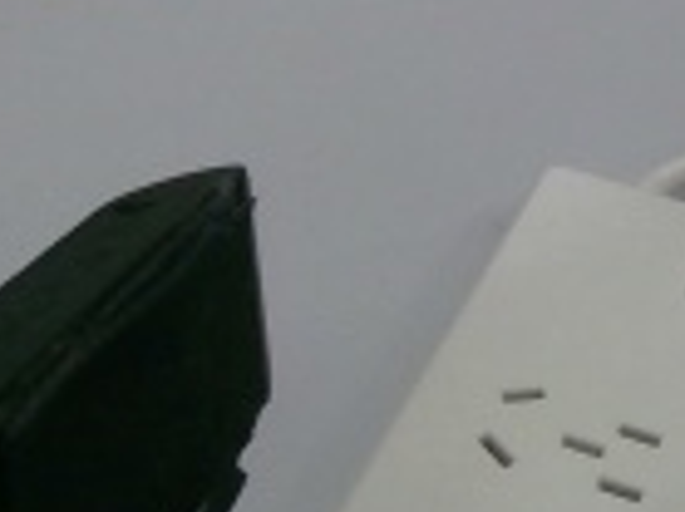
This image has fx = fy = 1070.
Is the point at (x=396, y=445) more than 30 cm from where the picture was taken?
no
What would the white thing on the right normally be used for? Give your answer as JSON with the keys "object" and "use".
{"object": "power strip", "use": "plugging in electrical devices"}
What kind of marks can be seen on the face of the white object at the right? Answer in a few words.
Short dark slots
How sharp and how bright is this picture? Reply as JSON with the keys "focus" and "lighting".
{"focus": "blurry", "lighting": "dim"}
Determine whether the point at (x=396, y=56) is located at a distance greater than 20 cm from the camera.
yes
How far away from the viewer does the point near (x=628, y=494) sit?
18.6 cm
